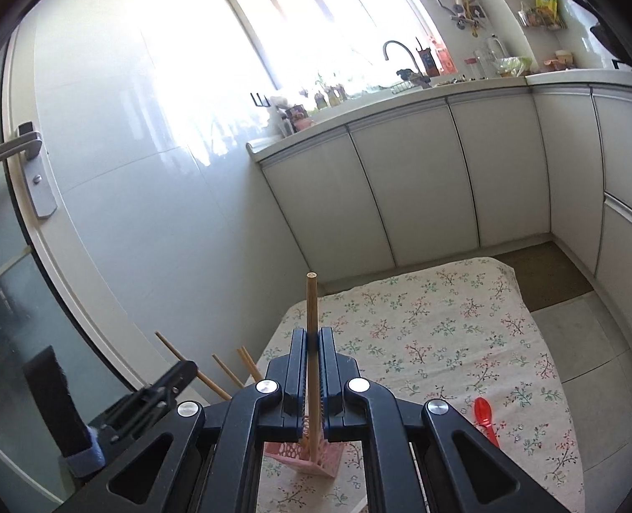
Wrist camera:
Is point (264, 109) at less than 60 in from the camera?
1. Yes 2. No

1.

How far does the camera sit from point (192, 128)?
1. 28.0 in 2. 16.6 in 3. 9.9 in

1.

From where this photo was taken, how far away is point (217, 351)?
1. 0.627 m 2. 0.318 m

1.

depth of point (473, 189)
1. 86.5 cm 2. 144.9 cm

1.

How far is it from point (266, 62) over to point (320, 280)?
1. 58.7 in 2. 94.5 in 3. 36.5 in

1.

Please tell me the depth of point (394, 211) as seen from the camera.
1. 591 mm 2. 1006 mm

2.

